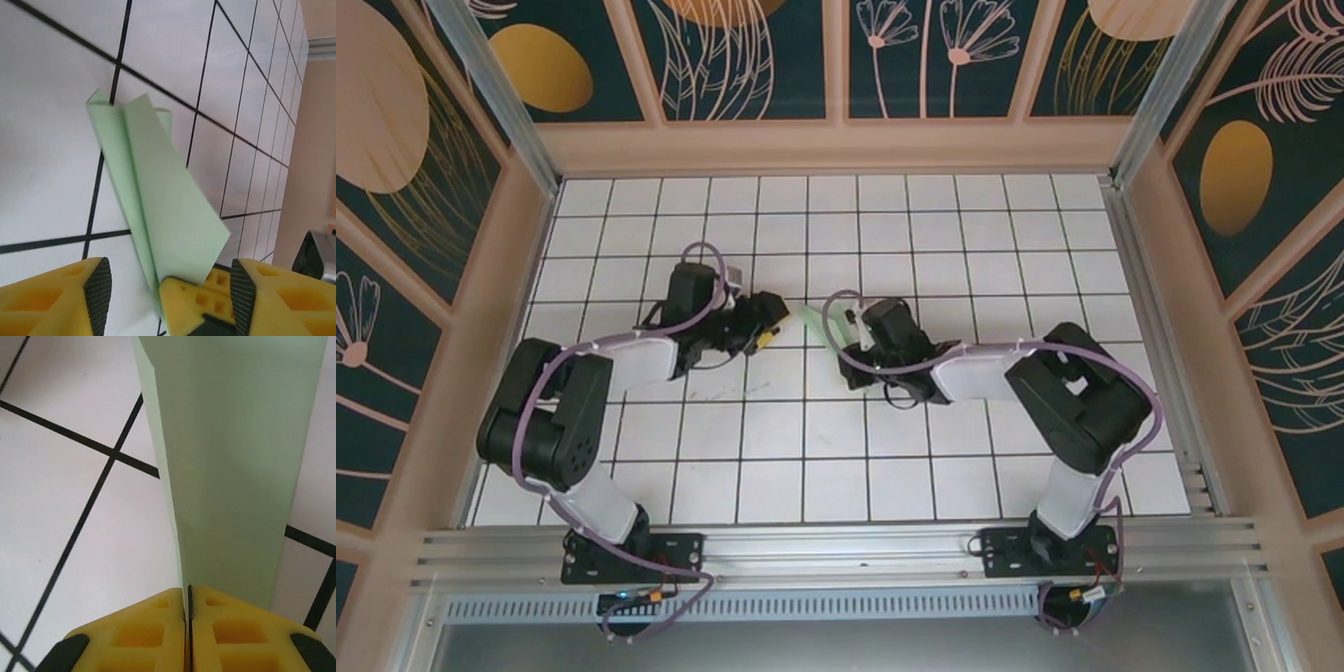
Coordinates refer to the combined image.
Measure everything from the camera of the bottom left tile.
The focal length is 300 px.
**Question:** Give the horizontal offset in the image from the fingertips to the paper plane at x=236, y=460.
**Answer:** 2 centimeters to the right

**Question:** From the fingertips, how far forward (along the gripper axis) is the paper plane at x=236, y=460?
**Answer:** 4 centimeters

